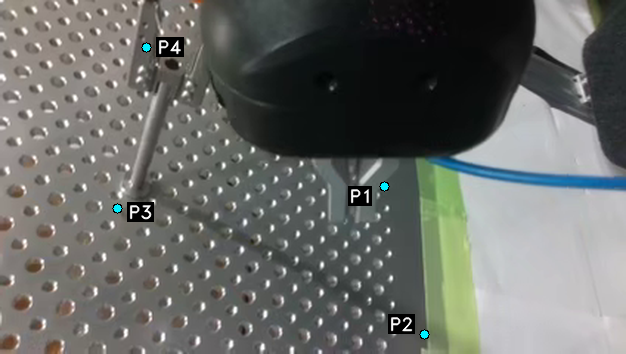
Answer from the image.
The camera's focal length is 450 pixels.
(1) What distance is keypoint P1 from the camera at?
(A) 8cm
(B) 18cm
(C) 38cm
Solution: C
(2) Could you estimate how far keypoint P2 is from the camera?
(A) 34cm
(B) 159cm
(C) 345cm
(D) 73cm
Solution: A
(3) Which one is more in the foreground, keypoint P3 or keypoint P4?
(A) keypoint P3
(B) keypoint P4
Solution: B
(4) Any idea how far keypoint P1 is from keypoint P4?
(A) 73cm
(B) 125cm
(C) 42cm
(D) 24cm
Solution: D
